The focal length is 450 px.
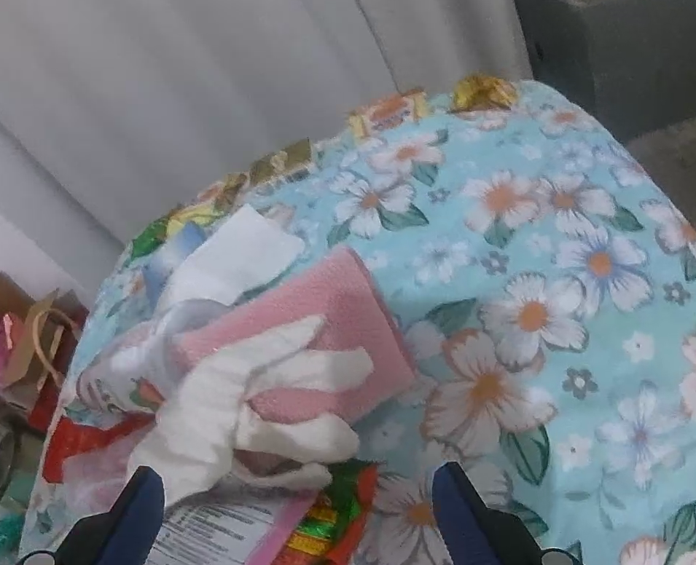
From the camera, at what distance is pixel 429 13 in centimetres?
90.8

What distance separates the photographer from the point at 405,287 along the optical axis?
0.291m

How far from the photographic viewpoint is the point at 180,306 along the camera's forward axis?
0.749ft

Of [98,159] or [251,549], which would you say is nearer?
[251,549]

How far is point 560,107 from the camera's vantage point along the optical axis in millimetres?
371

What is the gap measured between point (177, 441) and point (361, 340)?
0.103 m

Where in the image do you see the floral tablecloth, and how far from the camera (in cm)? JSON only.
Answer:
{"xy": [617, 334], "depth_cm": 21.1}

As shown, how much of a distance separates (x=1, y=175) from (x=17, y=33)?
0.379m

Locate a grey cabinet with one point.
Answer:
(624,36)

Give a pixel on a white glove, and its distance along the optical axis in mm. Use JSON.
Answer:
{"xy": [207, 412], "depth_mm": 191}

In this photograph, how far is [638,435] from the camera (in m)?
0.173

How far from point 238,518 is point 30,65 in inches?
46.08

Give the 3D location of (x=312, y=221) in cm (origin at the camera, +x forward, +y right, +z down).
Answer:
(37.9, -2.9, -5.2)

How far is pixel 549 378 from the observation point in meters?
0.211

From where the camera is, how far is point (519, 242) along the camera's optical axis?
28.0 cm

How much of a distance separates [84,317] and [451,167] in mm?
1089

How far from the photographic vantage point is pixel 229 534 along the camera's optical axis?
0.575 feet

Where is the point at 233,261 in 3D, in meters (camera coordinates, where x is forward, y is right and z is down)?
(0.365, -0.094, -0.019)

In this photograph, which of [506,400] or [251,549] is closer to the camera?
[251,549]

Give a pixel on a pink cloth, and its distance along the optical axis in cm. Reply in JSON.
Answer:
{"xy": [334, 319], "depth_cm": 21.5}

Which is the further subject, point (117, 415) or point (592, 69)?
point (592, 69)
